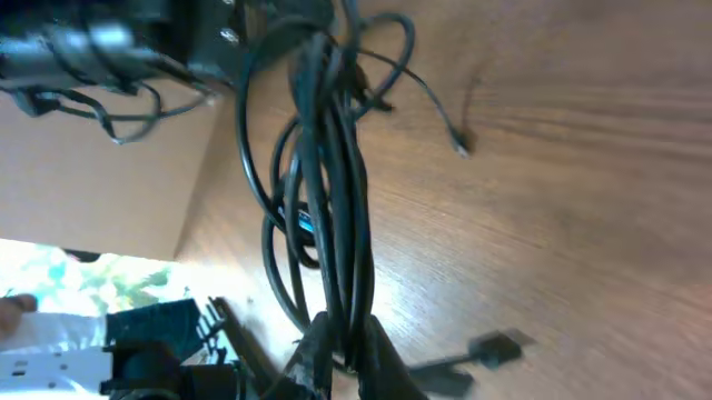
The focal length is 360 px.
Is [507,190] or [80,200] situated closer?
[507,190]

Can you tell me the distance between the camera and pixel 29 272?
2227 millimetres

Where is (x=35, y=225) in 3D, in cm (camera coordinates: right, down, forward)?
(-65.7, 5.4, 73.8)

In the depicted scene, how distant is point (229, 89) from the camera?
233 mm

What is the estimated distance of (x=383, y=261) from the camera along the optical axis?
0.335 meters

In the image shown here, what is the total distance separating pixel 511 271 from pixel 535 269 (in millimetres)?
16

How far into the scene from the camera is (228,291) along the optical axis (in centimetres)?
59.0

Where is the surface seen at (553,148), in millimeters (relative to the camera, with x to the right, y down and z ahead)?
(133, -34, 238)

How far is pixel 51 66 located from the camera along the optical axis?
20.5cm

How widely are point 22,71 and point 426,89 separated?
29.6cm

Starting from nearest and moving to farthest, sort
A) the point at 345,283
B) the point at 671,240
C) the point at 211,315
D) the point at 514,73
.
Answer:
the point at 345,283, the point at 671,240, the point at 514,73, the point at 211,315

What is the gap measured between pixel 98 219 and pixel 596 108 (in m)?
0.929

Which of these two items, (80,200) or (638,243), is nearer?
(638,243)

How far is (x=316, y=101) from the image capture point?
0.096m

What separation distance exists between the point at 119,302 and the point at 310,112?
9.864ft

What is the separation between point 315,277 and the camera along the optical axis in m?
0.415

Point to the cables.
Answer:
[333, 167]

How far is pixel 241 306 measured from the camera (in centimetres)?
54.1
